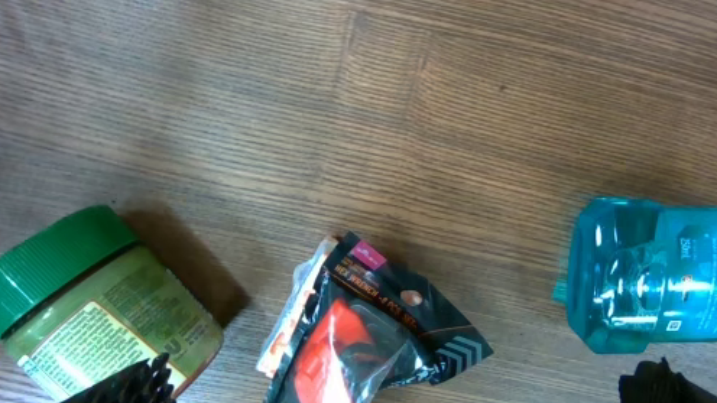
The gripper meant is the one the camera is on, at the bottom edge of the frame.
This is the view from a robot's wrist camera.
Question: Which one's nearer to the gripper jaws — the teal bottle or the green-lidded jar?
Answer: The green-lidded jar sits closer.

